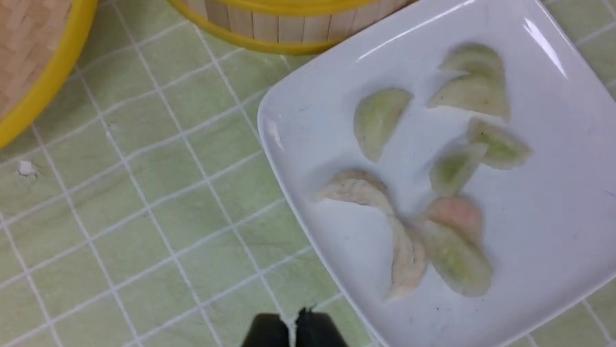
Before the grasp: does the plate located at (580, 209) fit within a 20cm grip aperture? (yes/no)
No.
